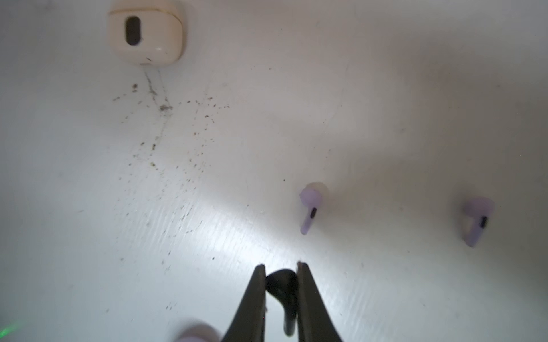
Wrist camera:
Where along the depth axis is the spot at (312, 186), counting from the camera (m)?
In camera coordinates, the spot at (312, 186) has a depth of 0.147 meters.
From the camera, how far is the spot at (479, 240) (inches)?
From the lens, the spot at (479, 240) is about 5.4 inches away.
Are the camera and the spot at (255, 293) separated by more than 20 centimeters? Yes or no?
No
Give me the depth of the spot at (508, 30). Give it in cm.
The camera sees the spot at (508, 30) at a depth of 13.4 centimeters.
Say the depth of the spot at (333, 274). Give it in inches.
In this image, the depth of the spot at (333, 274) is roughly 5.7 inches.
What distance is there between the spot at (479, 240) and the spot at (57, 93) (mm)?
The direct distance between the spot at (479, 240) and the spot at (57, 93) works out to 355 millimeters.
